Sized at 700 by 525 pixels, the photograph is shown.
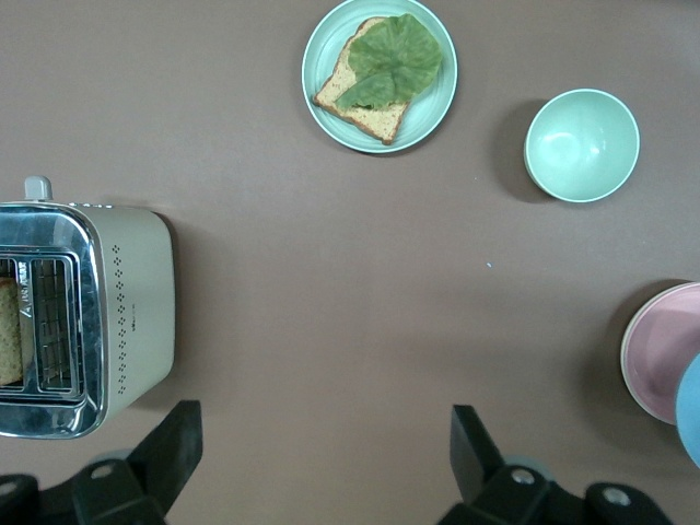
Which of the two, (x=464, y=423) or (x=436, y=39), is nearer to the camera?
(x=464, y=423)

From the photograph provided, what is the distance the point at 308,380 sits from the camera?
60.7cm

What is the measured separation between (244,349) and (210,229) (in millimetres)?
177

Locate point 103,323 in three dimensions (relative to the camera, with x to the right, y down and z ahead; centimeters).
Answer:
(-26.0, 5.8, 43.7)

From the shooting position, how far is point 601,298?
0.575m

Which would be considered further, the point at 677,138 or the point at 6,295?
the point at 677,138

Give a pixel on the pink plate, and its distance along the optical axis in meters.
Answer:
(663, 349), 0.563 meters

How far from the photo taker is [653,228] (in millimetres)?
563

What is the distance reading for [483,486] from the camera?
11.0 cm

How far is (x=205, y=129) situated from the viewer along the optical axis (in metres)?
0.577

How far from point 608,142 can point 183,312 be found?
61.4cm

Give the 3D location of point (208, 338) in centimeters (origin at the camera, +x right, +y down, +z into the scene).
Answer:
(-20.8, 10.2, 60.8)

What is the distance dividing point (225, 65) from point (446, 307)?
0.446m

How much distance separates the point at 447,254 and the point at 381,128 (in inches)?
7.45

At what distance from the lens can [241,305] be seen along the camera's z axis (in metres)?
0.600

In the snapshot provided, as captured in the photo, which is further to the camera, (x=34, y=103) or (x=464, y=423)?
(x=34, y=103)

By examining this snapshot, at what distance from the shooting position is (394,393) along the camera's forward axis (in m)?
0.603

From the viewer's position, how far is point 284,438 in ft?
2.027
